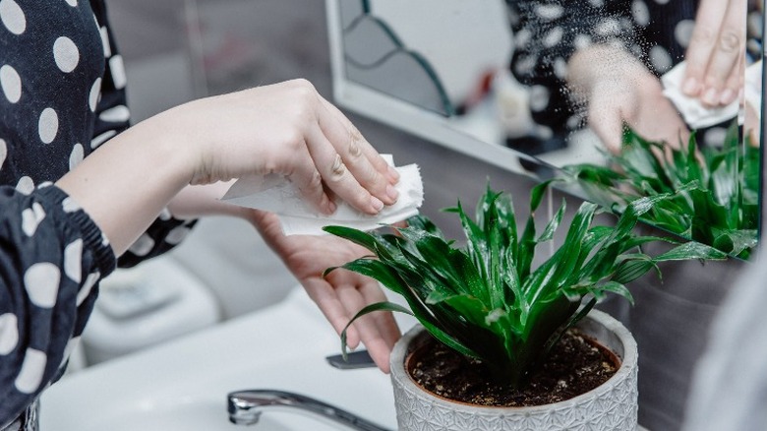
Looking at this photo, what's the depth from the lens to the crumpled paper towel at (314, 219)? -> approx. 90.4 centimetres
